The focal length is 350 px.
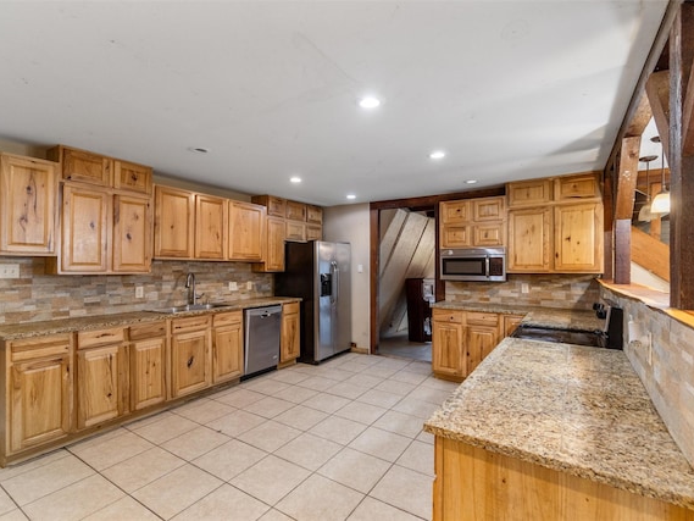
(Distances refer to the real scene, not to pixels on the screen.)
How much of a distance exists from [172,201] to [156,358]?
153 centimetres

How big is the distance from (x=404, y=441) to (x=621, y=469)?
2.02m

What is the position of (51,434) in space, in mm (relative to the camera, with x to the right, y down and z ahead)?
(-2108, 1244, 2407)

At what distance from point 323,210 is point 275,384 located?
2.93m

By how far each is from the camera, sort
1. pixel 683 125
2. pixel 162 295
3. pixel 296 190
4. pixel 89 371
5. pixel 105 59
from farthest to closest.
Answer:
pixel 296 190
pixel 162 295
pixel 89 371
pixel 105 59
pixel 683 125

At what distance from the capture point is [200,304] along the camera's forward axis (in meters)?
4.04

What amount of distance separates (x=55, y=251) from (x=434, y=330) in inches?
148

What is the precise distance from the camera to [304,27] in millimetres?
1397

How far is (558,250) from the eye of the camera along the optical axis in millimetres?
3742

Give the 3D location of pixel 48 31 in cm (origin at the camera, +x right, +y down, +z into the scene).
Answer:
(-123, -95, 139)

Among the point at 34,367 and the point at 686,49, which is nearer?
the point at 686,49

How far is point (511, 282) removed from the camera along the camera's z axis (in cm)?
432

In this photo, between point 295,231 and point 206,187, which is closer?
point 206,187

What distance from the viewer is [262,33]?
1429 mm

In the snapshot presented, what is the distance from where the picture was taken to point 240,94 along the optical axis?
1.94 metres

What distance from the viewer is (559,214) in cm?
374

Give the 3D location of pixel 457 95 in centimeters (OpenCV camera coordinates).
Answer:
(63, -93, 199)

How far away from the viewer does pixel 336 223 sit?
5.63m

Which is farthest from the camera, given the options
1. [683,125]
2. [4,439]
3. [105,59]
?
[4,439]

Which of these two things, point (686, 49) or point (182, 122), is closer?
point (686, 49)

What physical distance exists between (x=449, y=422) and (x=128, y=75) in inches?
83.7

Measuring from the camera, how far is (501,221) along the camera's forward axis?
4.09 meters

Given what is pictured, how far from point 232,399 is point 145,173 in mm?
2363
